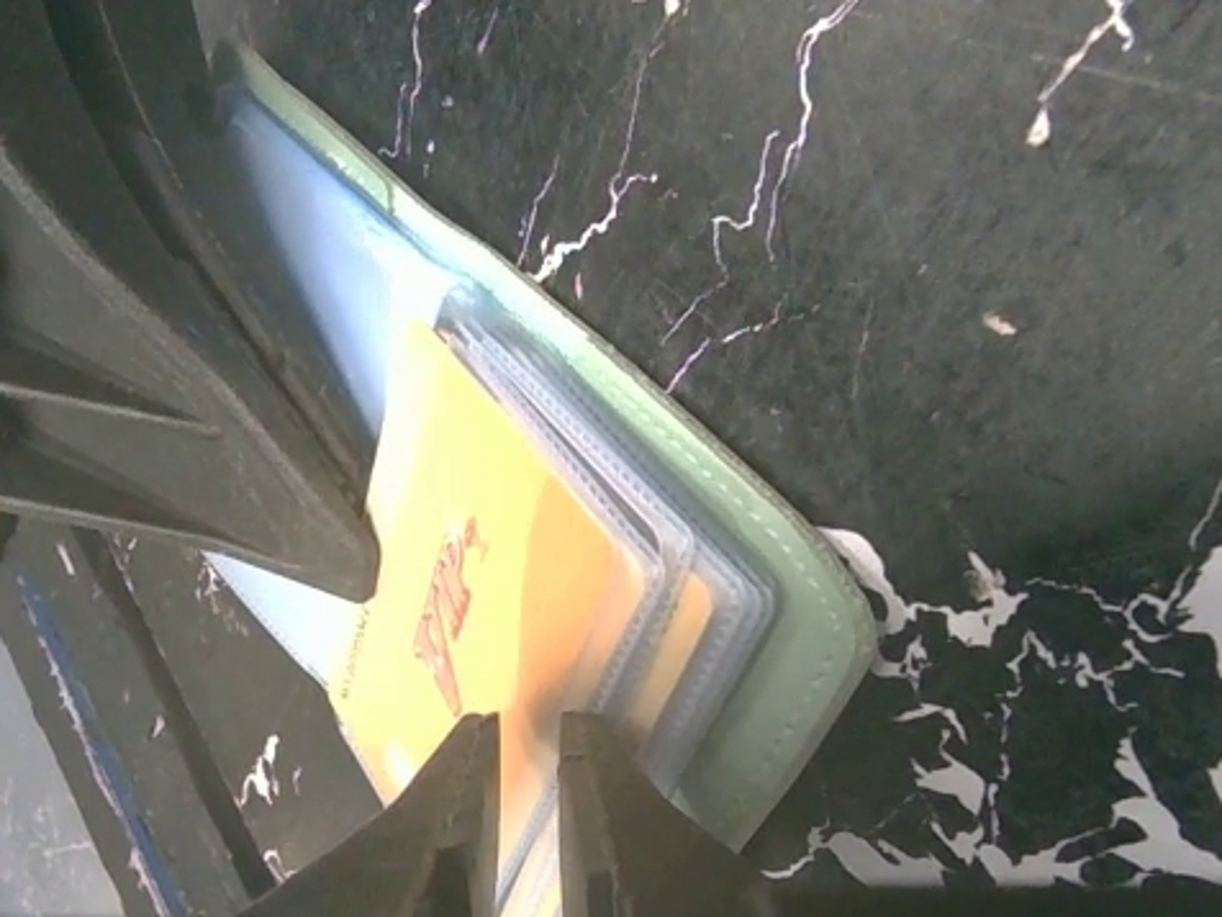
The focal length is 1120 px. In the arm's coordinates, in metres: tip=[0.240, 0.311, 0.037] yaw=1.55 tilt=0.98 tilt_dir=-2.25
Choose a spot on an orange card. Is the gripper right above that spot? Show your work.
Orange card: at (471, 594)
Going straight down, the gripper lands at: (543, 701)
Gap right in the picture ≈ -0.017 m
Gap up in the picture ≈ 0.012 m
Picture right, in the arm's axes = (cos(yaw), sin(yaw)) = (cos(1.55), sin(1.55)) = (0.021, 1.000)
Picture up, in the arm's axes = (-sin(yaw), cos(yaw)) = (-1.000, 0.021)
Move = gap right × picture right + gap up × picture up = -0.017 × (0.021, 1.000) + 0.012 × (-1.000, 0.021) = (-0.012, -0.017) m
Target = tip + move = (0.240, 0.311) + (-0.012, -0.017) = (0.228, 0.294) m
Length of the move = √((-0.012)² + (-0.017)²) = 0.021 m
Lined up (within 0.02 m)? 0.021 ≥ 0.02, so no
